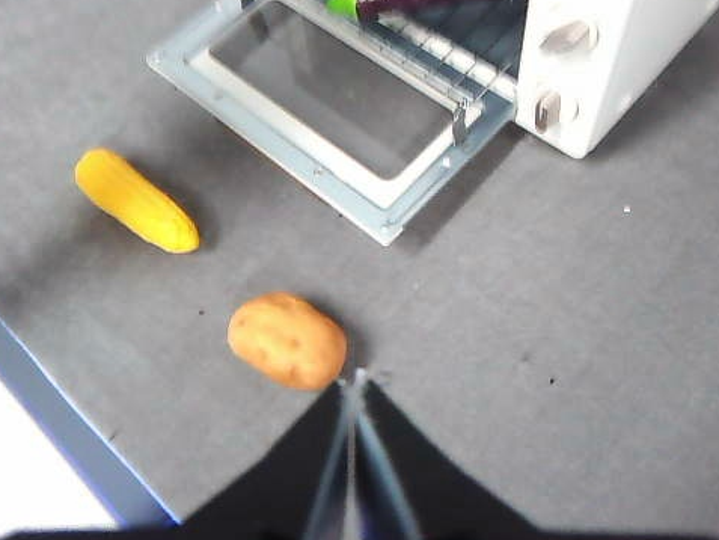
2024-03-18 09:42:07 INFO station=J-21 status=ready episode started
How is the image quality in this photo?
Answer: Bright, slightly soft and grainy
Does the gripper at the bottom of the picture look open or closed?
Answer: The gripper looks closed, with its fingers together.
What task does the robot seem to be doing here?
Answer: Moving toy food around a toaster oven
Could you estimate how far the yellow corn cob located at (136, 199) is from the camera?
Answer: 55.9 cm
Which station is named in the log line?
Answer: J-21
